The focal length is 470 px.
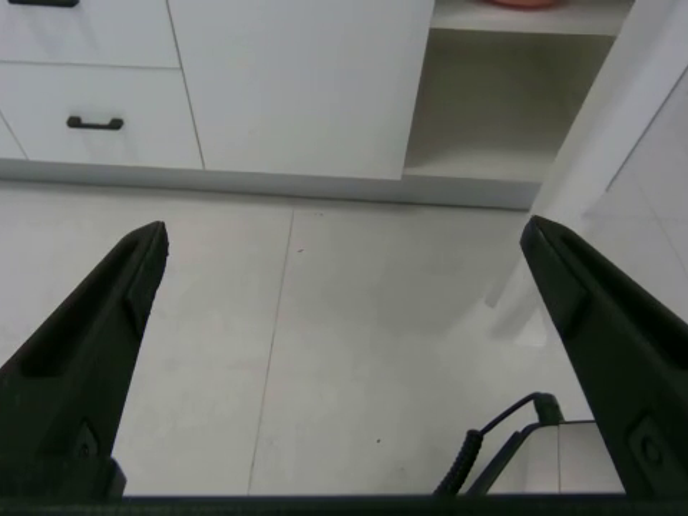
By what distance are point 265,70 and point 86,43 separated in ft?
0.906

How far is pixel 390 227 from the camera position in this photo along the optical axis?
36.60 inches

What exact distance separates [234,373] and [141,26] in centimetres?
53.6

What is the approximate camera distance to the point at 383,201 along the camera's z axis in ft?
3.191

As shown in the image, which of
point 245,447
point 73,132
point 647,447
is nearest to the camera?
point 647,447

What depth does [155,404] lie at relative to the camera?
0.675m

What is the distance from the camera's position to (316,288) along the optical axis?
0.826 meters

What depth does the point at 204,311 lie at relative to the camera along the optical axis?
2.570ft

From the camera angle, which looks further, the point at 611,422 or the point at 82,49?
the point at 82,49

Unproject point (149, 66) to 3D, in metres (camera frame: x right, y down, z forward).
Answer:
(-0.304, -0.299, 0.716)

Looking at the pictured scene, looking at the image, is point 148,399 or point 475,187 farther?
point 475,187

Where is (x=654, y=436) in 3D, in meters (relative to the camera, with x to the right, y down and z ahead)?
(0.053, 0.031, 0.082)

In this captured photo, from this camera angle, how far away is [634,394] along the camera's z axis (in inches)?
3.40

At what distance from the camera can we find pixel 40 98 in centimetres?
76.5

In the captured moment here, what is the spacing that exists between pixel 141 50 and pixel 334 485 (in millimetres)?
693

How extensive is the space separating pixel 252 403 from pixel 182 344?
15.7 centimetres

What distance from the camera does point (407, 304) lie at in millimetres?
814

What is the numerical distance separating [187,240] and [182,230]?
0.029 meters

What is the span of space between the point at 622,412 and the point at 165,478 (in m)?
0.658

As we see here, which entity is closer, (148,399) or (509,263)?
(148,399)

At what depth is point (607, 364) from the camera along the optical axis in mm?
95

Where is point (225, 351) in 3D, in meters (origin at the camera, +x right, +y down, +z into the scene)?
(-0.189, 0.151, 0.737)

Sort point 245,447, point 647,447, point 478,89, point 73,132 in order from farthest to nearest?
1. point 478,89
2. point 73,132
3. point 245,447
4. point 647,447
